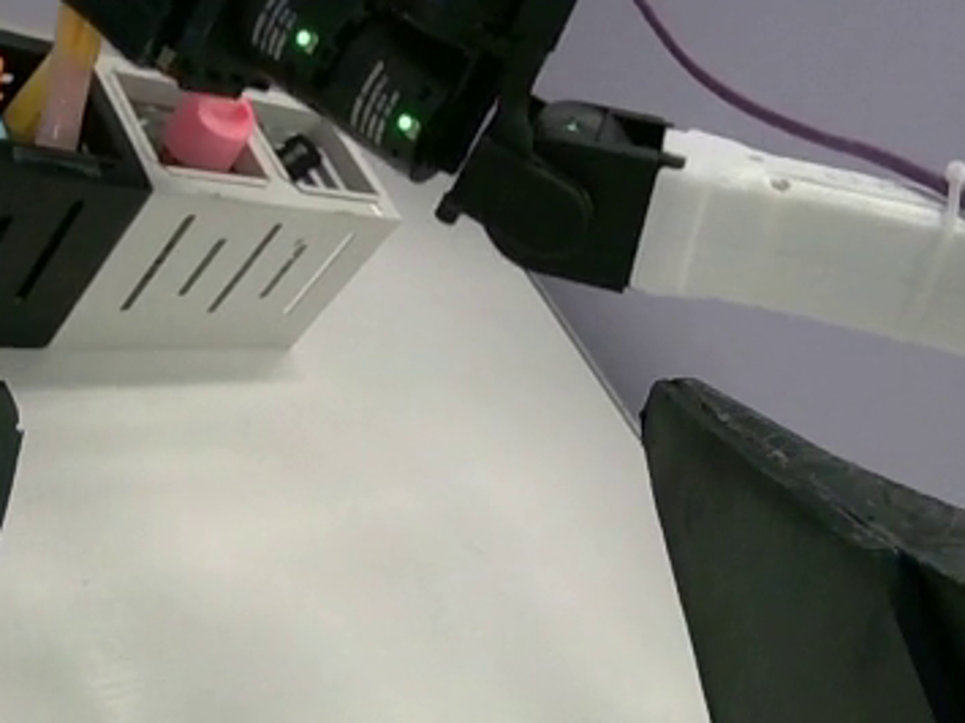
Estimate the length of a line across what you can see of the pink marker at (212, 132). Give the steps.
Physical size ≈ 4.3 cm
Edge pixels: (168, 127), (248, 137)
Apparent size = √((248 − 168)² + (137 − 127)²) = 81 px
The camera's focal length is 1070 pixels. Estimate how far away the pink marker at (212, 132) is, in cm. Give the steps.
Distance = focal length × physical size / apparent size = 1070 × 4.3 / 81 = 56.8 cm
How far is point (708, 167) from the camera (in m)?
0.400
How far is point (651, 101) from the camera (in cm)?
101.1
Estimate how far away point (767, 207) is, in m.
0.393
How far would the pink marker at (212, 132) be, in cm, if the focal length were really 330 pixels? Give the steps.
Distance = focal length × physical size / apparent size = 330 × 4.3 / 81 = 17.5 cm
